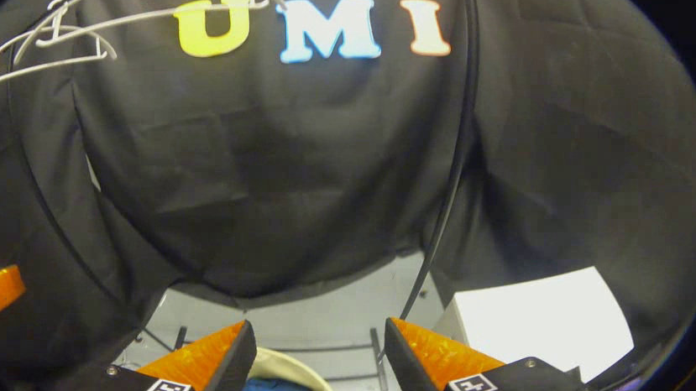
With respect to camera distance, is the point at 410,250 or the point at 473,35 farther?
the point at 410,250

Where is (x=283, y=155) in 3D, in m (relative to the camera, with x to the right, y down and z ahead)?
(-0.219, -0.157, 0.893)

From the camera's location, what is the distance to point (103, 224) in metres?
0.723

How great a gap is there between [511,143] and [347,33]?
70.3 centimetres

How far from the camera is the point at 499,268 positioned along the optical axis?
0.885m

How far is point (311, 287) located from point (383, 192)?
0.542m

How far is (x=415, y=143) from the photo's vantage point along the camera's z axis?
39.00 inches

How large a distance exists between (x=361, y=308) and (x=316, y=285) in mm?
226

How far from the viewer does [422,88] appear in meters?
0.879

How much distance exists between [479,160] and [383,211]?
46.3cm

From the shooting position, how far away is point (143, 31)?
23.87 inches

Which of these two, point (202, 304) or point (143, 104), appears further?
point (202, 304)

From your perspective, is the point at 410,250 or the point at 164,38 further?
the point at 410,250

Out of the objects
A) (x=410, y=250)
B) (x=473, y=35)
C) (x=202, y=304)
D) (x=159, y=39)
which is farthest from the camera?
(x=410, y=250)

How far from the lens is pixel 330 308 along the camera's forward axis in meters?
0.994

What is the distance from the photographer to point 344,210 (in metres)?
1.018

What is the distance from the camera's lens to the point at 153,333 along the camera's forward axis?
77.2 cm

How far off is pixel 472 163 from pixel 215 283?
3.904 ft

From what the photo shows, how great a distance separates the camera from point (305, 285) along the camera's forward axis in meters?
1.081

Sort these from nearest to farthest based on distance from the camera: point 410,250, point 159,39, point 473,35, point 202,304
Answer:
point 473,35 → point 159,39 → point 202,304 → point 410,250

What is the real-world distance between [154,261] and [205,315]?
1.155 ft

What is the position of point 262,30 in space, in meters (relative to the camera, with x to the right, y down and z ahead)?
(-0.276, -0.660, 0.737)

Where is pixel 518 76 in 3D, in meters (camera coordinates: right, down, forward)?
(0.581, -0.449, 0.678)
